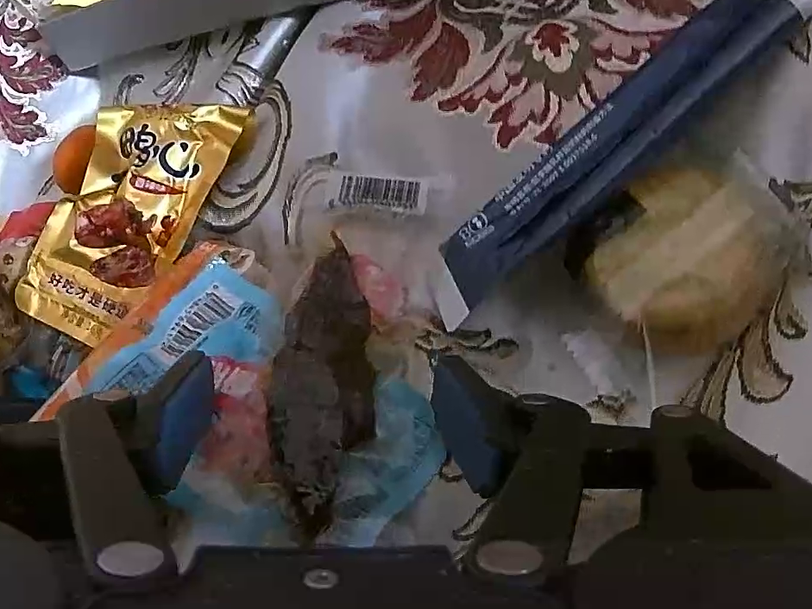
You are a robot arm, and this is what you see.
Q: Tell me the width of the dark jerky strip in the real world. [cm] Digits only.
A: 2.5
